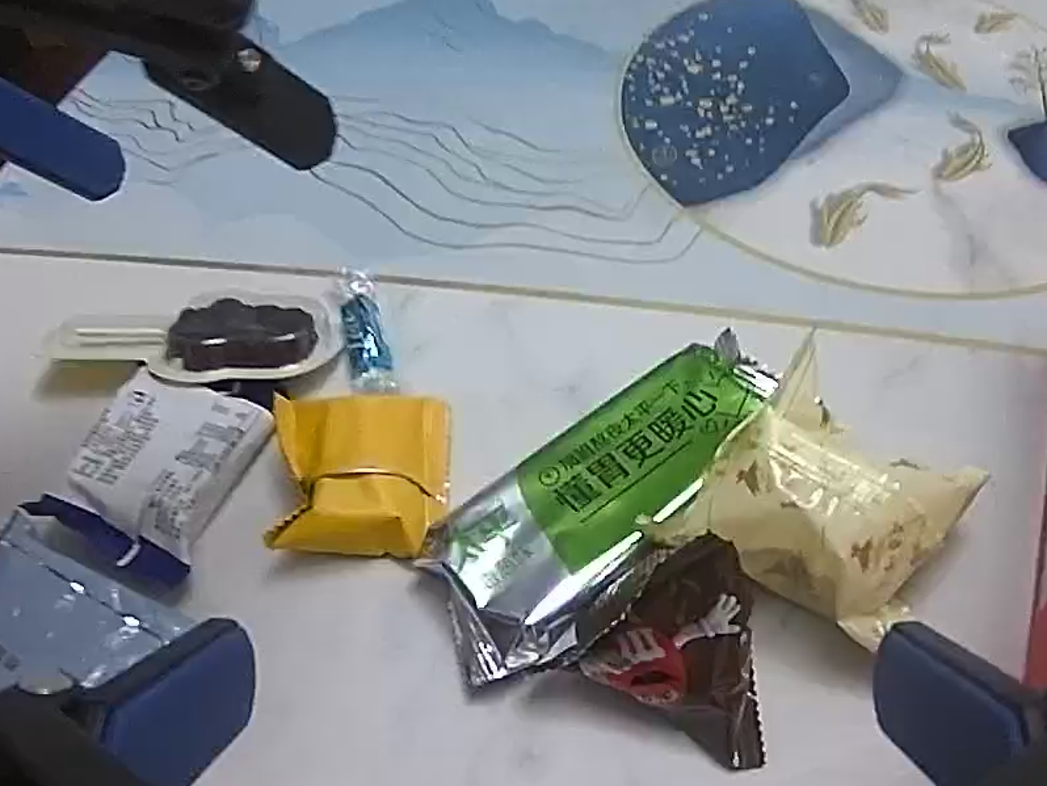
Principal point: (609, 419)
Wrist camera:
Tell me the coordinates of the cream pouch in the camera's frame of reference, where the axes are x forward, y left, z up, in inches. 8.9, -2.5, -1.1
